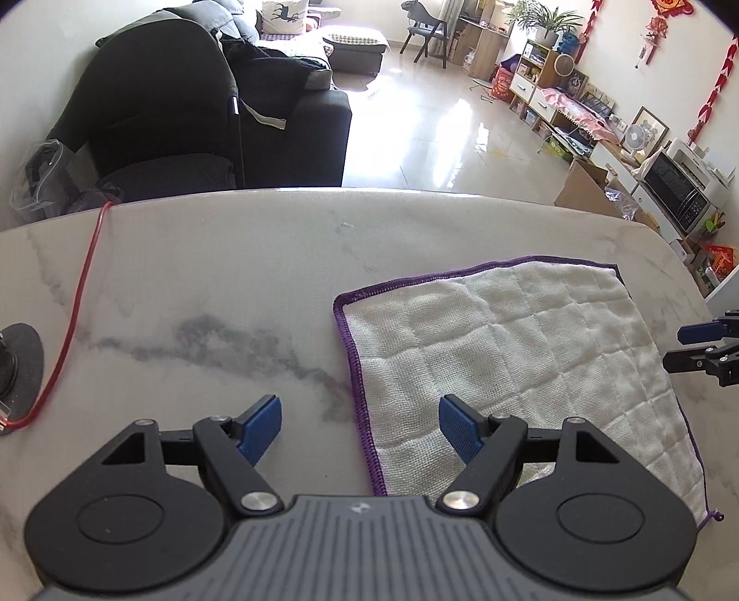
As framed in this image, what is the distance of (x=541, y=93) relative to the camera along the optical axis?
220.6 centimetres

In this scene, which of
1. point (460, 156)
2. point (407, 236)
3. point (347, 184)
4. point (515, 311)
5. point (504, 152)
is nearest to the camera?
point (515, 311)

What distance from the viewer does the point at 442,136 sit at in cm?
201.6

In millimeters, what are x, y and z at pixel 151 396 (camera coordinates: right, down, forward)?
(-113, 42, 158)

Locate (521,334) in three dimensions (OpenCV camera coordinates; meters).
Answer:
(0.112, 0.011, 0.220)

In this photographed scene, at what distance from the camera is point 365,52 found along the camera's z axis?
7.360ft

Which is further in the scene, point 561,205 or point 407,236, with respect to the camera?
point 561,205

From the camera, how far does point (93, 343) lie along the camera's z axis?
0.544ft

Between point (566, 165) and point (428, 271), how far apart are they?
276.0 cm

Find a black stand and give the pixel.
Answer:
(19,360)

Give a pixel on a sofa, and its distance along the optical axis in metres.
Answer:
(287,116), 0.806 metres

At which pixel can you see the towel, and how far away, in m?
(507,360), 0.206 m

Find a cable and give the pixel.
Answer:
(79, 304)

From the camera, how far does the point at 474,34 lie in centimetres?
301.1

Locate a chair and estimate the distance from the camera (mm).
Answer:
(161,116), 644 mm

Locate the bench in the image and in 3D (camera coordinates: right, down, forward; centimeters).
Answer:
(231, 277), at (-8.3, -2.6, 20.9)

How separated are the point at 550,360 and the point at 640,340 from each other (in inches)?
5.11

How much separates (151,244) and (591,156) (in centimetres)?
269.6

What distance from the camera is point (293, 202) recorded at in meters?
0.256

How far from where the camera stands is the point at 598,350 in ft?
0.734

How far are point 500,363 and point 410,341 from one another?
6.0 centimetres

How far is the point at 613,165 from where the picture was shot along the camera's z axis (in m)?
1.680
